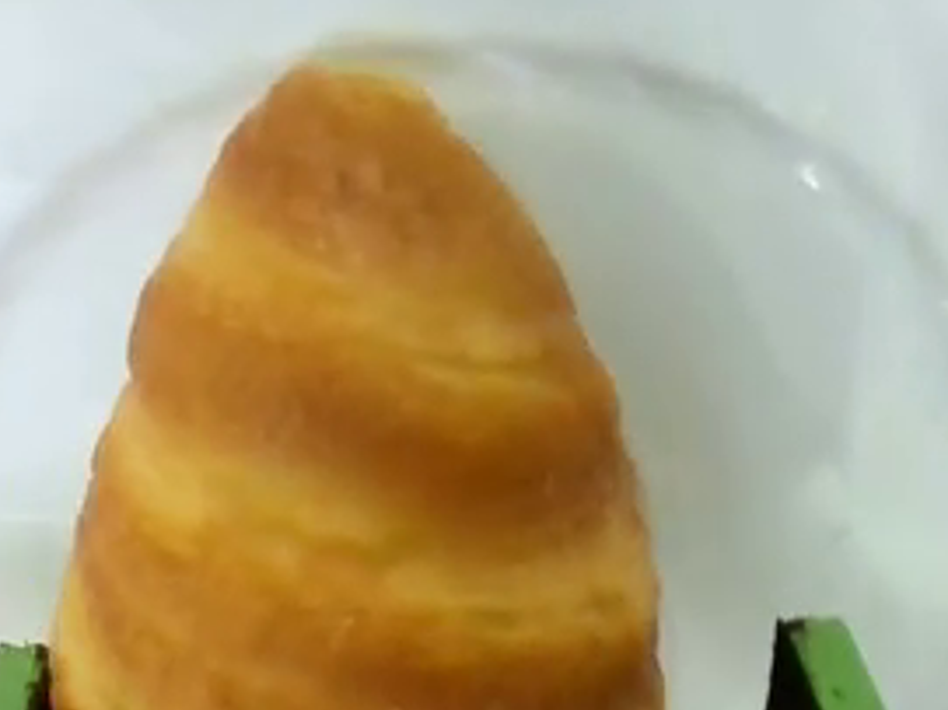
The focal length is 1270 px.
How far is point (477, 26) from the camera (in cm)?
12.3
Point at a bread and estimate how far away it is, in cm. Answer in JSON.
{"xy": [369, 505], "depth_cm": 11.4}
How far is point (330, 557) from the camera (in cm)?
11.4
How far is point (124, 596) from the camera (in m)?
0.119
